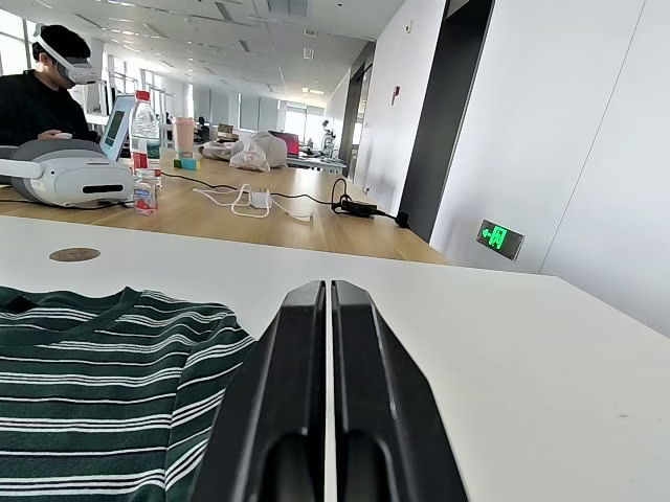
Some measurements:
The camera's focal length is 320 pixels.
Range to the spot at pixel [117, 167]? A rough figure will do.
576 millimeters.
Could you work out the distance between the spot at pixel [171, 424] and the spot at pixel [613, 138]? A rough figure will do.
It comes to 1475 millimeters.
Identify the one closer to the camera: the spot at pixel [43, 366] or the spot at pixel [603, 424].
The spot at pixel [43, 366] is the nearer one.
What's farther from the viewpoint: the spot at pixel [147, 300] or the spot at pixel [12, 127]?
The spot at pixel [12, 127] is further away.
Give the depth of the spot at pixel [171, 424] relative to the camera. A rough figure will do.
185 millimeters or so.
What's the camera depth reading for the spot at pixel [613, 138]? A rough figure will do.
1076 millimeters, roughly.
